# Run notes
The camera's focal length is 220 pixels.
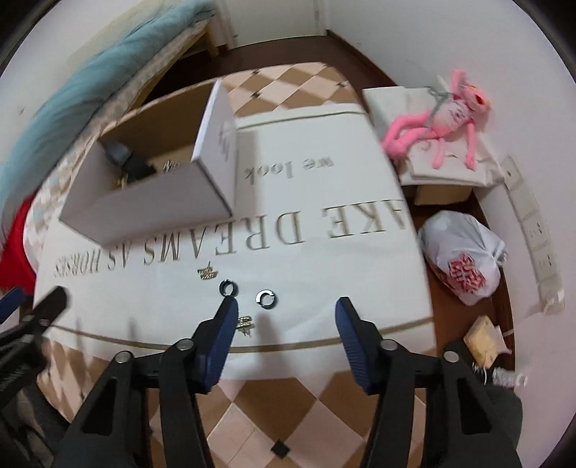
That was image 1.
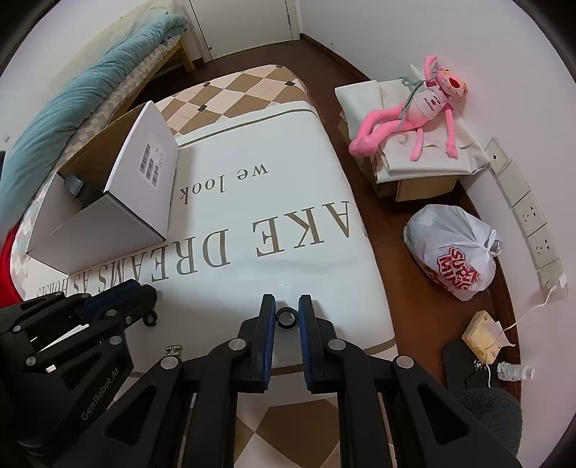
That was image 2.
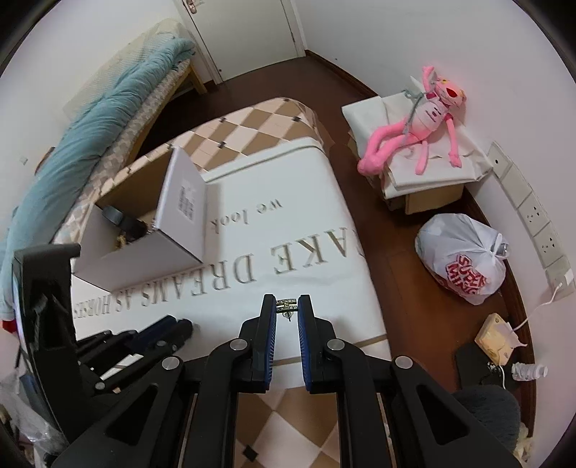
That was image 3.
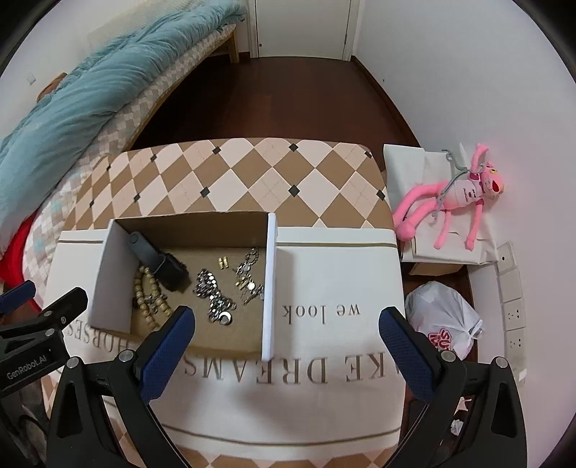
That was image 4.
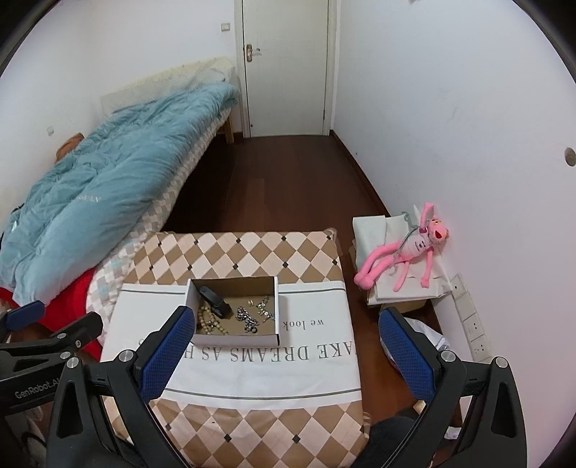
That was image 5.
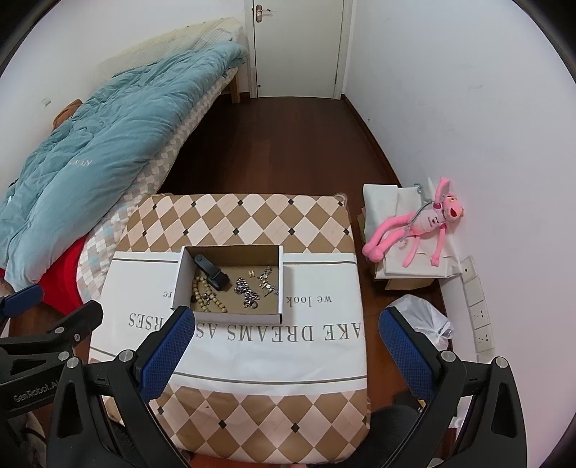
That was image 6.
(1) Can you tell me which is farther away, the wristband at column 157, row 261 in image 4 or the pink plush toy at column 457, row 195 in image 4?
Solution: the pink plush toy
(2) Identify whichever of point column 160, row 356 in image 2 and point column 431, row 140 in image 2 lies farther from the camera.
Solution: point column 431, row 140 in image 2
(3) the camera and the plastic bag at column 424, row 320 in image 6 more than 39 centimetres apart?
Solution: yes
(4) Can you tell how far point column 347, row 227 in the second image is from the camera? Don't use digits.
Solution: fifteen centimetres
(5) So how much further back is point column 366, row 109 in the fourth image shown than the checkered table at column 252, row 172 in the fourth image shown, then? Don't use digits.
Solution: eighty-three centimetres
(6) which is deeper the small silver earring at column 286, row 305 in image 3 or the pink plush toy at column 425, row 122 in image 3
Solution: the pink plush toy
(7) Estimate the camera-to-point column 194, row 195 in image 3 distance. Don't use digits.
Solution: twenty-three centimetres
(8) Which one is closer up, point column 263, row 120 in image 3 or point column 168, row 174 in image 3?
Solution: point column 168, row 174 in image 3
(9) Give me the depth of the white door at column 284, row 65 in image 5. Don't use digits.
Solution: one hundred sixty-one centimetres
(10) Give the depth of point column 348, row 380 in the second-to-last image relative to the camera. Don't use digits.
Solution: thirty-five centimetres
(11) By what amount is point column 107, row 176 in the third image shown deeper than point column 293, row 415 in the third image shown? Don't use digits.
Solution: thirty-six centimetres
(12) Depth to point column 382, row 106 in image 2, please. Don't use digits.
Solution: fifty-five centimetres
